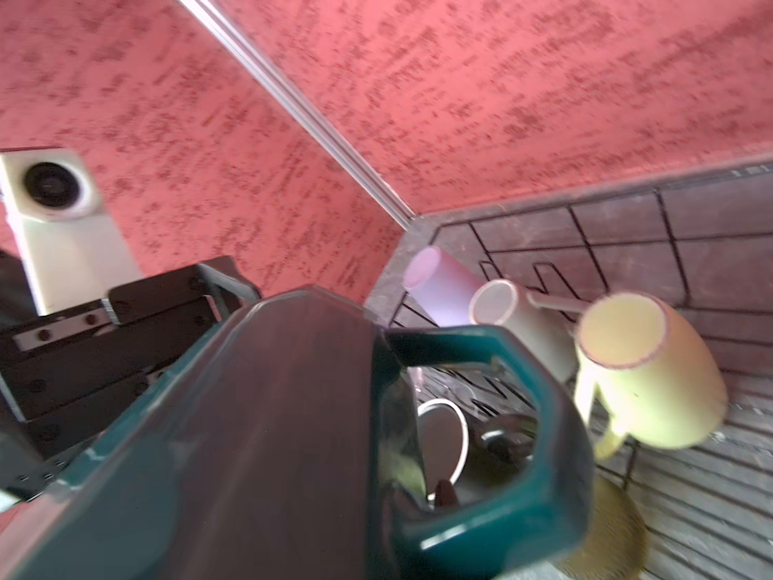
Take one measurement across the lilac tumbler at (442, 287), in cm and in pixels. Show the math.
Real size ≈ 6.4 cm
Edges: (426, 311), (460, 264)
Apparent size = √((460 − 426)² + (311 − 264)²) = 58 px
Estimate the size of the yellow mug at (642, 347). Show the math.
Real size ≈ 11.5 cm
Edges: (634, 291), (658, 447)
Apparent size = √((658 − 634)² + (447 − 291)²) = 158 px
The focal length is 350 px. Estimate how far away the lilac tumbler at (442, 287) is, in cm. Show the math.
Depth = focal length × real size / apparent size = 350 × 6.4 / 58 = 38.6 cm
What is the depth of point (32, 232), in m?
0.18
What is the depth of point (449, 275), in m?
0.39
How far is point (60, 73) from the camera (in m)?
0.55
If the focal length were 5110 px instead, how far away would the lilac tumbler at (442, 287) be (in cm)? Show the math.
Depth = focal length × real size / apparent size = 5110 × 6.4 / 58 = 563.9 cm
